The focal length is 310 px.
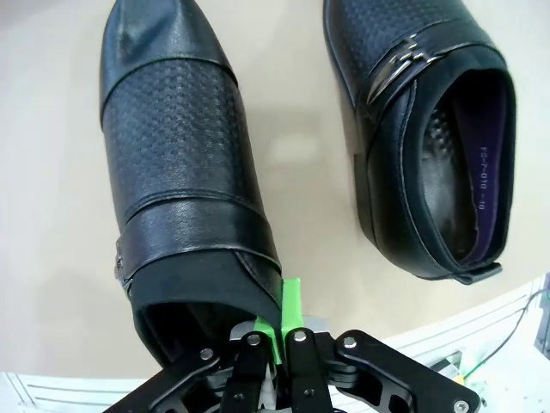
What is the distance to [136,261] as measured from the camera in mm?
109

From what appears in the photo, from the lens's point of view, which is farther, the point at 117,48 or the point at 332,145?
the point at 332,145

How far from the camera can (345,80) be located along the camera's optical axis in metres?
0.18

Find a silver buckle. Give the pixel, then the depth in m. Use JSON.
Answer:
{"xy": [400, 64], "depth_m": 0.131}

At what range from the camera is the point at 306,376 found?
8.3cm

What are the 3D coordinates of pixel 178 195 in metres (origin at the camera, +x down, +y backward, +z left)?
(-0.006, -0.115, 0.038)

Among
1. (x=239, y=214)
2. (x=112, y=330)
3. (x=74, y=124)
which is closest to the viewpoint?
(x=239, y=214)

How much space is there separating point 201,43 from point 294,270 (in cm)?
15.9

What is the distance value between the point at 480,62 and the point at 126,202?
0.17 meters

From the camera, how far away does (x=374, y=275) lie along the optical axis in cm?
23.1

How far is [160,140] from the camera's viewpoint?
121 millimetres

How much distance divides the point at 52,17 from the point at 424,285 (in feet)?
1.21

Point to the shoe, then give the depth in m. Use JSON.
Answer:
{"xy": [176, 172], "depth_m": 0.118}

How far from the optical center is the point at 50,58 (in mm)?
161

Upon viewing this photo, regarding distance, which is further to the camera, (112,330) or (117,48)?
(112,330)

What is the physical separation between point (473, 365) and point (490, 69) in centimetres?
54.7

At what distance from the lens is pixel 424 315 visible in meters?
0.25

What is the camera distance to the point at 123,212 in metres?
0.12

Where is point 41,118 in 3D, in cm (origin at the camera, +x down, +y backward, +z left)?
(-6.7, -17.0, 16.9)
